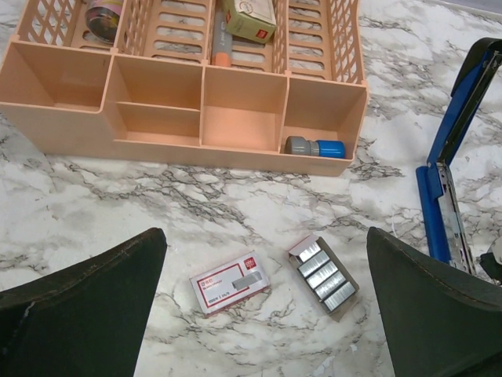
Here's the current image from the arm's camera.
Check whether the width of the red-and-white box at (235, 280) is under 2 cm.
No.
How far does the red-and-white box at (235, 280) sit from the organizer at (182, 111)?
17.0 cm.
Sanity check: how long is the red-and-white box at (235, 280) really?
6.7 cm.
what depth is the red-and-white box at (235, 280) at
32.3 cm.
